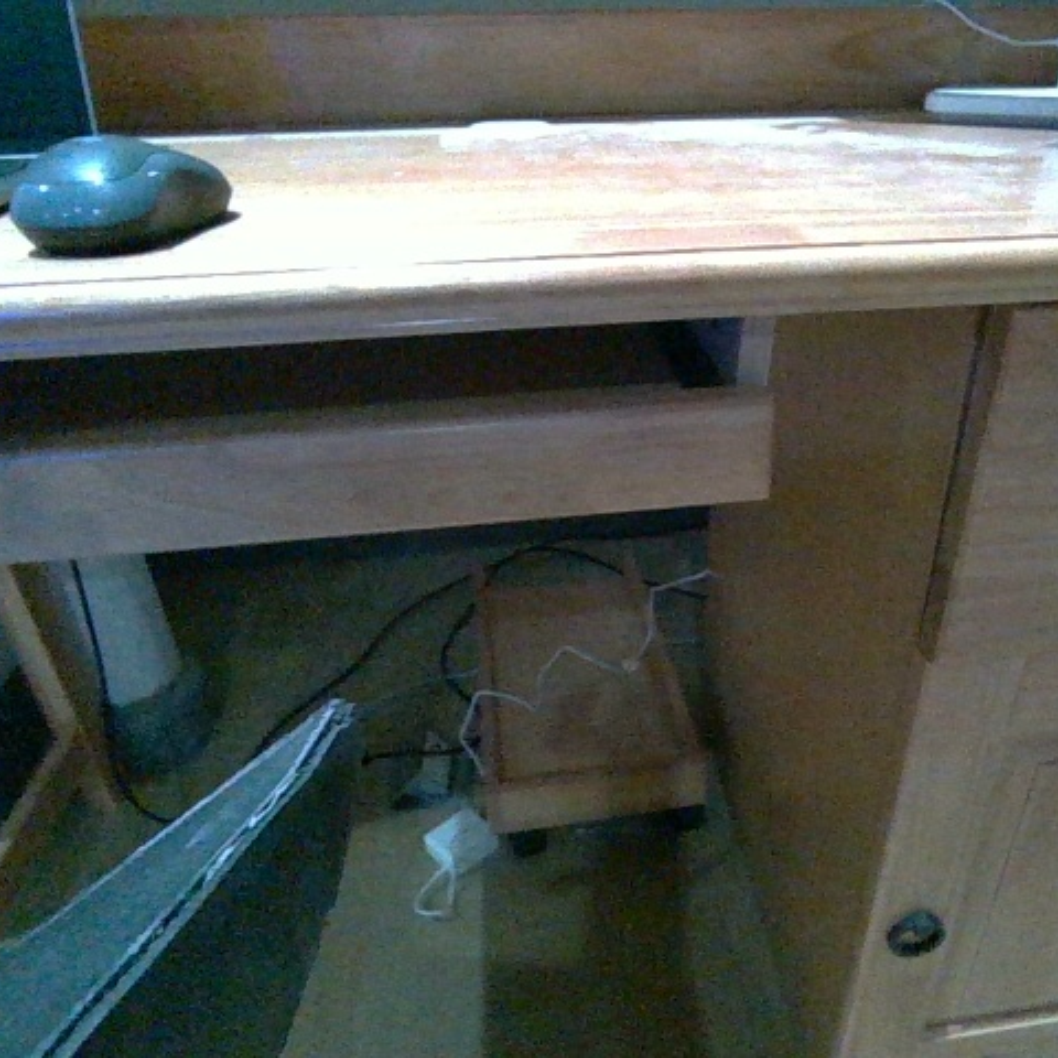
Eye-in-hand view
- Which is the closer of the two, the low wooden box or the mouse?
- the mouse
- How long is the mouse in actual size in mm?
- 79 millimetres
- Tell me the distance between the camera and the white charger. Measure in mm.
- 983 millimetres
